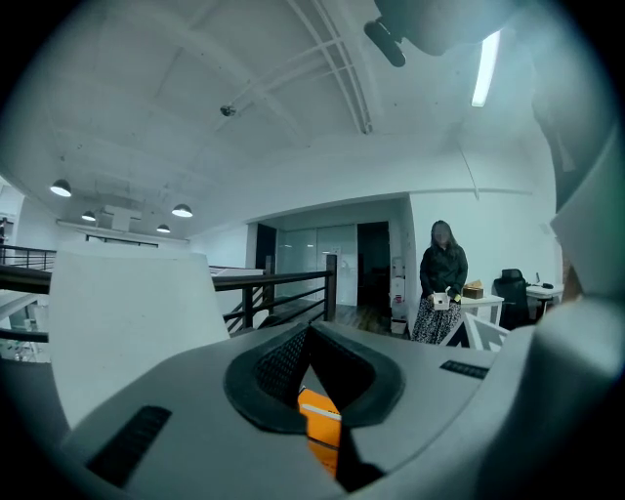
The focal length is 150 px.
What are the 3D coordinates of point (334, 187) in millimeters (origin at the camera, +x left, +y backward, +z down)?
(-401, -2342, -1038)

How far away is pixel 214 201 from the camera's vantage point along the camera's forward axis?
421.2 centimetres

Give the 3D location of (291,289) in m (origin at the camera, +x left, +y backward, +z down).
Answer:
(0.648, -4.874, 1.359)

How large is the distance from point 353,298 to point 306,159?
3.636m

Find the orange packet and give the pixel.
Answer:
[318,430]

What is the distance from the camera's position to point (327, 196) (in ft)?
7.837

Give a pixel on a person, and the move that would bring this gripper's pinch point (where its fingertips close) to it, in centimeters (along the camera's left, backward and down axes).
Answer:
[441, 278], offset (-119.5, -96.3, 21.4)

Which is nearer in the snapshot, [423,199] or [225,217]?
[423,199]

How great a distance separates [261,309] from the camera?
1.020m

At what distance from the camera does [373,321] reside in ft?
8.654

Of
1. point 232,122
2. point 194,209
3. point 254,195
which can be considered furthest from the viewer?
point 194,209

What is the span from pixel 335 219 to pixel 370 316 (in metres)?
2.743

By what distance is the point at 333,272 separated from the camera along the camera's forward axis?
230.4cm

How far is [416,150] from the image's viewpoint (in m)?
1.745

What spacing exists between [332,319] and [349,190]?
6.897ft

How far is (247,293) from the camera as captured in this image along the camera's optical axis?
34.87 inches

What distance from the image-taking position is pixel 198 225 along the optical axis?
4.623 meters

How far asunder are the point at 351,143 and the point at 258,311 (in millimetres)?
2910

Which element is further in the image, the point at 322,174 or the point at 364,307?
the point at 364,307
